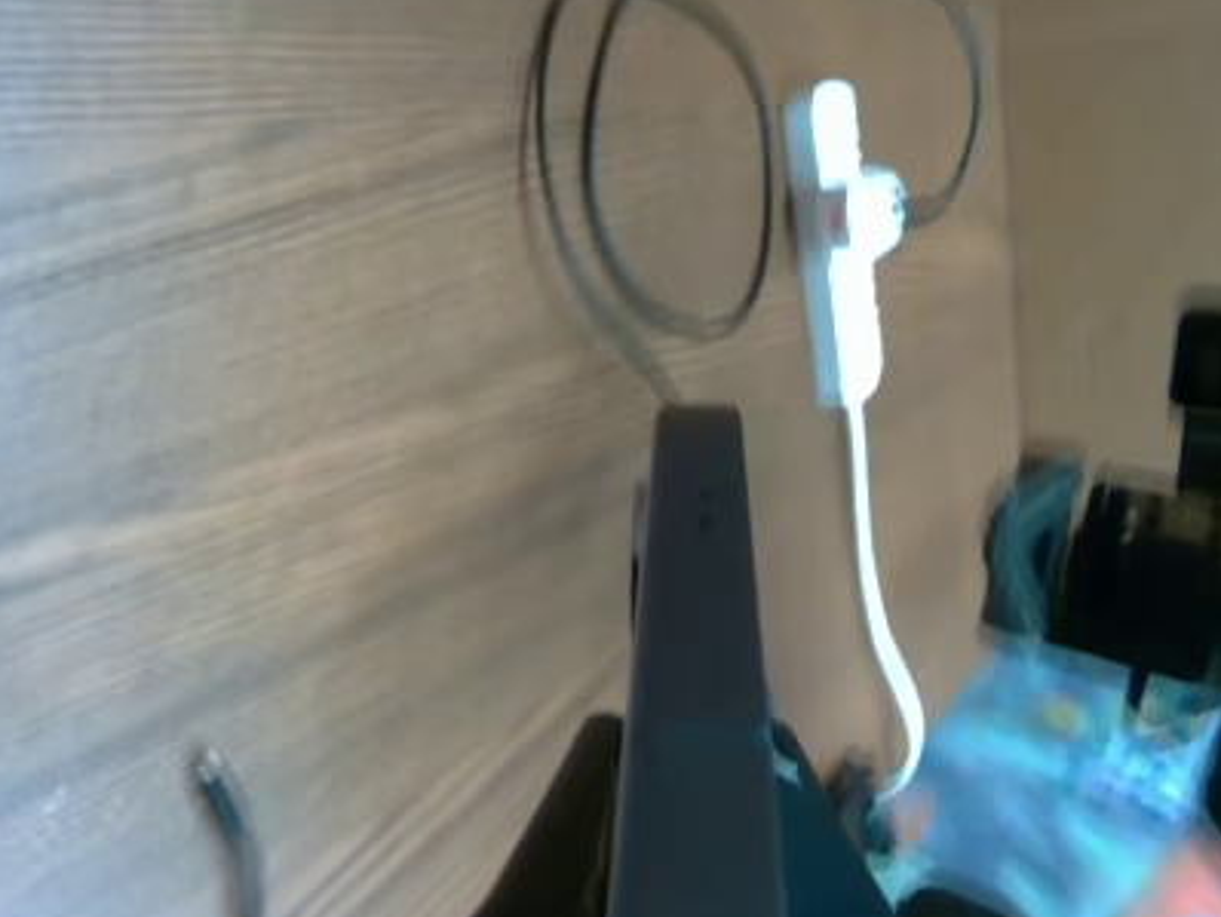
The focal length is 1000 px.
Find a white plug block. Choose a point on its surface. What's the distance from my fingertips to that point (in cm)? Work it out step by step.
Where the fingertips would meet: at (692, 765), depth ≈ 9.5 cm
White plug block: at (845, 191), depth ≈ 62.9 cm
Ahead = object depth - fingertip depth = 62.9 - 9.5 = 53.4 cm
Right of the fingertips ≈ 9.1 cm
Down from the fingertips ≈ -17.3 cm
Total distance = √(ahead² + right² + down²) = √(53.4² + 9.1² + (-17.3)²) = 56.9 cm
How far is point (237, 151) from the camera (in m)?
0.360
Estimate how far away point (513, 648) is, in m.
0.480
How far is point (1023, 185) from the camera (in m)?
0.975
